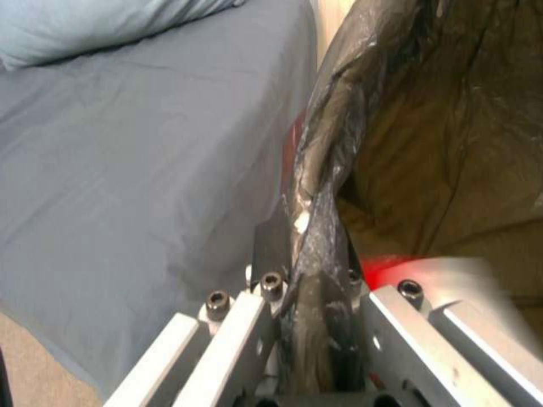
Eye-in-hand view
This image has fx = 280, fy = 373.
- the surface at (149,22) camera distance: 63.8 centimetres
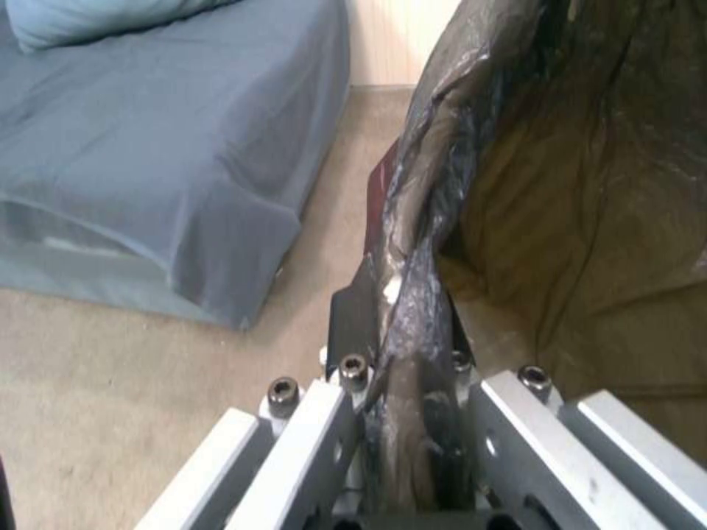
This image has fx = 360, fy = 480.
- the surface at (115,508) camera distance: 54.4 centimetres
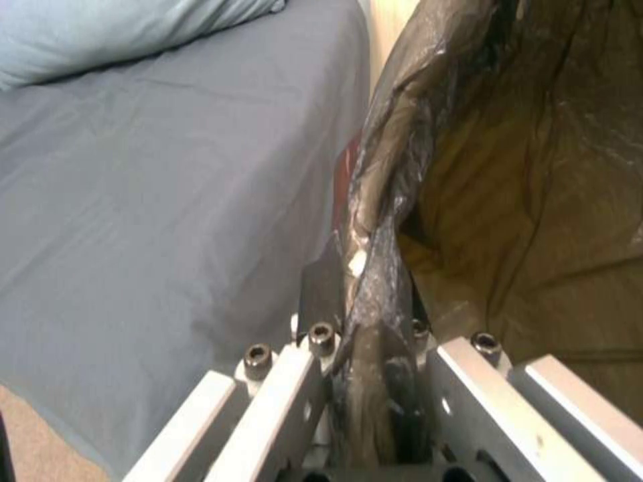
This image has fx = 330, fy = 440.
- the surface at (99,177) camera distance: 42.4 centimetres
